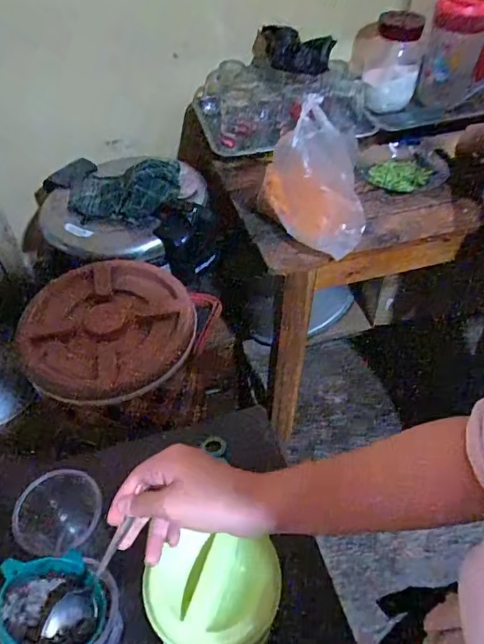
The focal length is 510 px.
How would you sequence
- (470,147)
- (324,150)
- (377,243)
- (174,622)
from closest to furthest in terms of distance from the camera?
(174,622)
(324,150)
(377,243)
(470,147)

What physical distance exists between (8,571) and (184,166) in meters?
0.918

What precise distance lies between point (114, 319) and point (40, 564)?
41.1 cm

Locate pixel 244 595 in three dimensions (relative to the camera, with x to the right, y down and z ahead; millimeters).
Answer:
(2, 212, 399)

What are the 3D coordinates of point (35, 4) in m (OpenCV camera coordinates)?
(-0.426, -0.657, 1.064)

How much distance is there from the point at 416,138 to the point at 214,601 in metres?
1.091

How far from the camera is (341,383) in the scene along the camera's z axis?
158.5cm

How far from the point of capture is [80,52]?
124.9cm

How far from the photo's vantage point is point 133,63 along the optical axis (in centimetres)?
125.2

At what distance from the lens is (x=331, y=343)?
150.6cm

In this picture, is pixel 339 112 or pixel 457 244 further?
pixel 339 112

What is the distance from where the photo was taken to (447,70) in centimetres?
126.6

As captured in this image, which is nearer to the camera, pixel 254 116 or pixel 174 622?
pixel 174 622

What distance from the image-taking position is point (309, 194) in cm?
83.0

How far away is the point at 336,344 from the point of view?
151.0cm

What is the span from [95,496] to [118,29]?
987 millimetres

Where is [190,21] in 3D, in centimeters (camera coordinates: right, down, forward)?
(-10.3, -60.5, 103.4)

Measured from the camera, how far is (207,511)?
385 mm

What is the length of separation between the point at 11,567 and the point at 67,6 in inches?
43.63

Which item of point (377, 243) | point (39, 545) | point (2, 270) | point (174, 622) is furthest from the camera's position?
point (2, 270)

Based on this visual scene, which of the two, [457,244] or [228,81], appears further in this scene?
[228,81]

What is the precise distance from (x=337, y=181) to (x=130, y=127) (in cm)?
92.7

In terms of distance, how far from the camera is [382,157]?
1.149m
